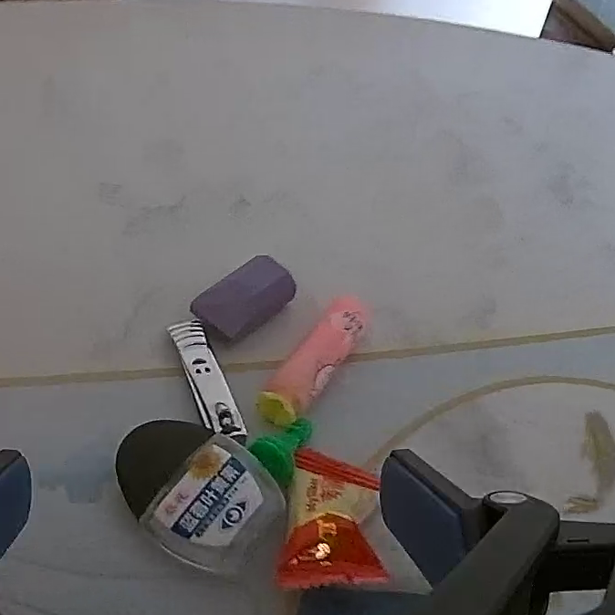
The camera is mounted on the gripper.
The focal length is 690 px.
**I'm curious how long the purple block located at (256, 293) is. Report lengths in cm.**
3.8 centimetres

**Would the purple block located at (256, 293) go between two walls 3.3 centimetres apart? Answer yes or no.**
yes

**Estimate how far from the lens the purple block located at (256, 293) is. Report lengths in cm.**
25.4 centimetres

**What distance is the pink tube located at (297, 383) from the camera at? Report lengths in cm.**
22.9 centimetres

